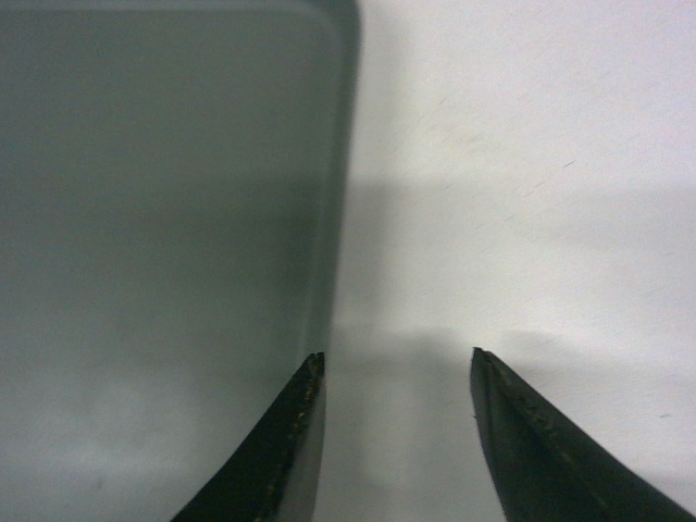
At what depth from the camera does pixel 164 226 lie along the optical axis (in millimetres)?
133

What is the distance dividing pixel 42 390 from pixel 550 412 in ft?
0.432

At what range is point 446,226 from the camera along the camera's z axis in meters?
0.127

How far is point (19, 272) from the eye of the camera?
0.440ft

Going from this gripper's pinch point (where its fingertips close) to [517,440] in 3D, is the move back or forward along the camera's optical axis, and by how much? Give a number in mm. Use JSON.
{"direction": "back", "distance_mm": 26}

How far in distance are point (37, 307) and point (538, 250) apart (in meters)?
0.148

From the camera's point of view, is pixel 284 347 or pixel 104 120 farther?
pixel 104 120

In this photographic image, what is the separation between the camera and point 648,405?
0.111 m

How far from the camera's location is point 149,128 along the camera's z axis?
14.3 cm

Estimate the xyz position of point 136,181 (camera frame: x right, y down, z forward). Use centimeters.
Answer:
(-6.8, -2.9, 13.9)

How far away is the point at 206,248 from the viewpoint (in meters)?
0.130

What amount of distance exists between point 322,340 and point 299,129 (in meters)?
0.066

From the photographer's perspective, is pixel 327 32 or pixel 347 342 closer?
pixel 347 342

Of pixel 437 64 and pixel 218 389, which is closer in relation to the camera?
pixel 218 389

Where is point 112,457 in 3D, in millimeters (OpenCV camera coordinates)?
(-64, 50, 117)

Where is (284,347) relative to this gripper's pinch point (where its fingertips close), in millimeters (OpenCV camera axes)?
(-27, -2, 18)

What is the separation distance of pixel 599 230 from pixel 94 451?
0.501 feet

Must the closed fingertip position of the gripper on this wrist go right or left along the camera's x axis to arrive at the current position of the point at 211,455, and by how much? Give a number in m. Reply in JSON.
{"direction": "left", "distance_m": 0.046}

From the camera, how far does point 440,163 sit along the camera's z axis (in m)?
0.132

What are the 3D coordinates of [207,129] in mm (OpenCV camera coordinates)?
(-47, -46, 140)

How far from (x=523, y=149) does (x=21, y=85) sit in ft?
0.564

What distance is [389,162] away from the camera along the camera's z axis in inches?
5.23

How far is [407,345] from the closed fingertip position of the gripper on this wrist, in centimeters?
1.9

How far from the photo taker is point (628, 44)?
13.5 cm
